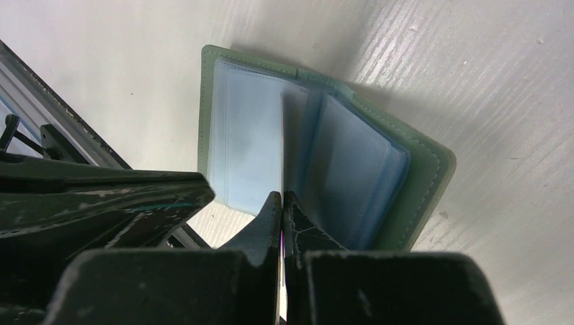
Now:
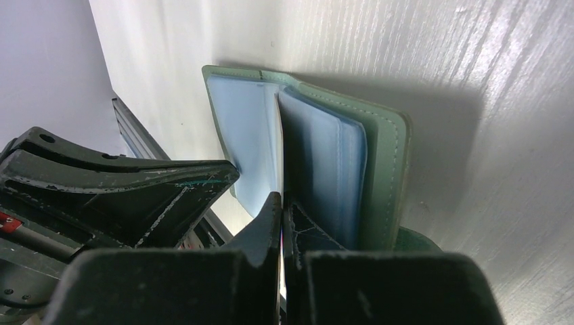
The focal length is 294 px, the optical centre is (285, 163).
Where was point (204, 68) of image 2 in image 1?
[208, 47]
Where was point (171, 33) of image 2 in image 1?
out of view
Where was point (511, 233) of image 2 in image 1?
[512, 239]
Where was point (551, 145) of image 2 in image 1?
[560, 184]
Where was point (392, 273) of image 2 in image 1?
on the gripper
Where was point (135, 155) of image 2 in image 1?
[11, 114]
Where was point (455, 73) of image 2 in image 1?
[505, 121]
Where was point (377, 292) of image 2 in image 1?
on the gripper
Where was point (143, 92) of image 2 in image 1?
[57, 40]
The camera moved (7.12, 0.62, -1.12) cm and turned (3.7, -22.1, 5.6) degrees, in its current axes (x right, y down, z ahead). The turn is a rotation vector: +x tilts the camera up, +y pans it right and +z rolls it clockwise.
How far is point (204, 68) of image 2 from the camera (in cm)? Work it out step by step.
Match in image 1: (208, 47)
Lens distortion: small
With the camera's turn undone = (208, 47) rotated by (-3.7, 22.1, -5.6) degrees = (314, 74)
Shift in x = 314 - 204 = 110 px
Pixels from centre = 314 - 285 = 29 px
Depth = (focal length × move right - pixels from centre × move ahead) / shift = (294 × 7.12 - 29 × (-1.12)) / 110 = (2093.28 - (-32.48)) / 110 = 2125.76 / 110 = 19.3 cm
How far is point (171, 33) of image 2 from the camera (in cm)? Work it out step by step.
Match in image 1: out of view, so can't triangulate
Depth by eye ≈ 23.9 cm
